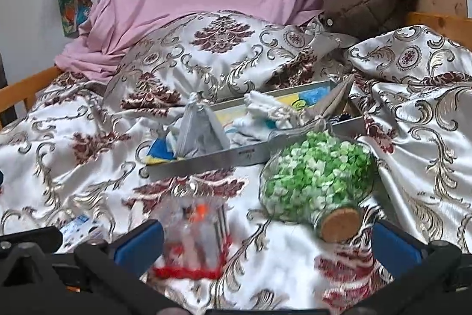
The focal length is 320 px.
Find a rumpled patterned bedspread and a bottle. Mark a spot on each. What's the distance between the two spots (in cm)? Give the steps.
Rumpled patterned bedspread: pixel (464, 155), depth ~ 35.6 cm
Bottle: pixel (316, 180), depth ~ 35.6 cm
Difference in the image plane ~ 20.1 cm
Depth difference = 35.6 - 35.6 = 0.0 cm
Distance = sqrt(difference in the image plane**2 + depth difference**2) = sqrt(20.1**2 + 0.0**2) = 20.1 cm
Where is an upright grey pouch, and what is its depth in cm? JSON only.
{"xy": [201, 133], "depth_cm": 47.1}
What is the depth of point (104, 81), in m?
0.936
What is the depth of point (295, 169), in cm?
38.0
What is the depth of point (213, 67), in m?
0.758
